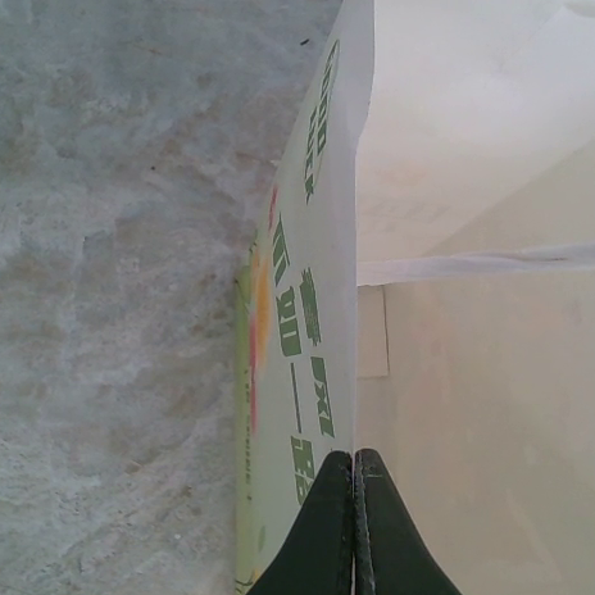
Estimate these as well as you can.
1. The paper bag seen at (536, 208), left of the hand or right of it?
Easy: right.
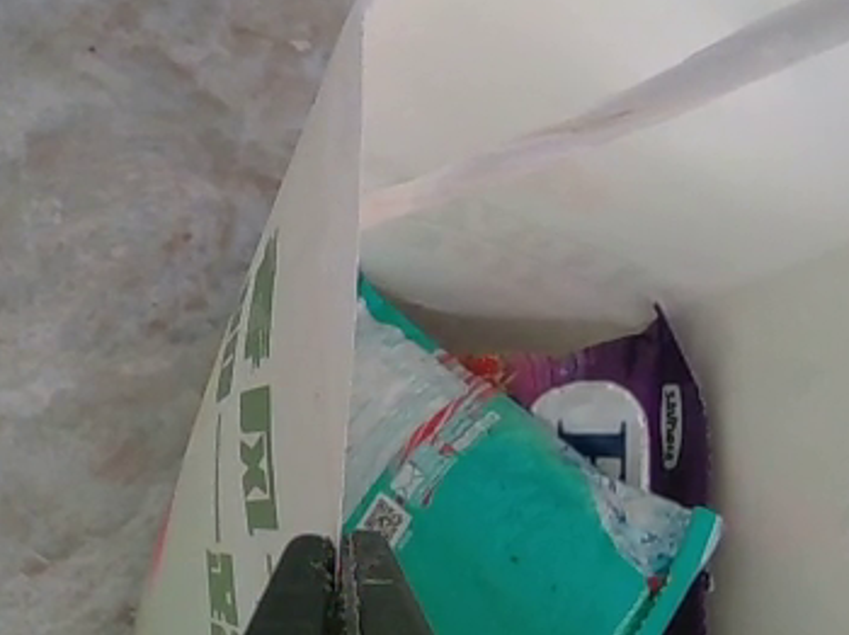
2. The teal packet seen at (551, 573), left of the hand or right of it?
Easy: right.
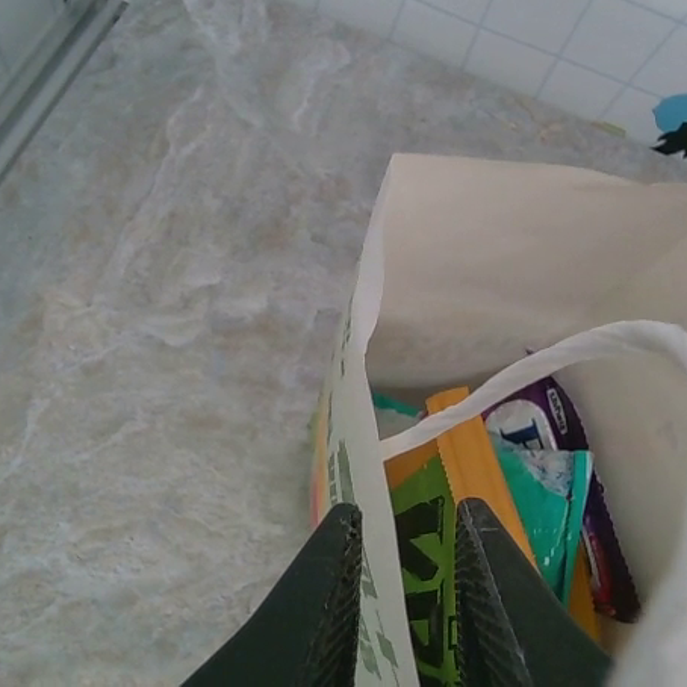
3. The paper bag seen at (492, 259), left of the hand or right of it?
Easy: right.
